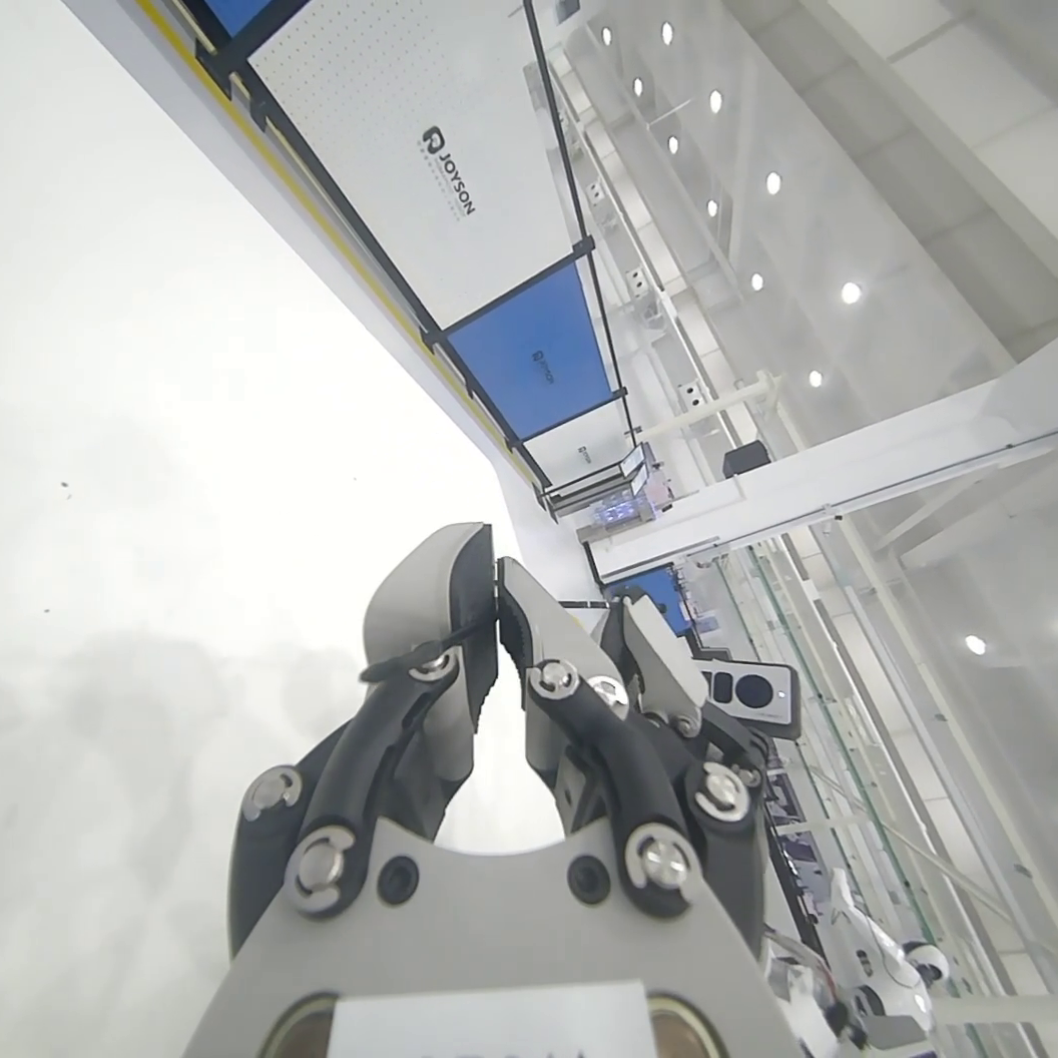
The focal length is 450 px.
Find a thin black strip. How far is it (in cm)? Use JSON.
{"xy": [583, 247], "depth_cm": 221.2}
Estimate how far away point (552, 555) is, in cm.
349.2
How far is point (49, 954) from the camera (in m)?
0.121
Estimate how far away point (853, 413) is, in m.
4.188
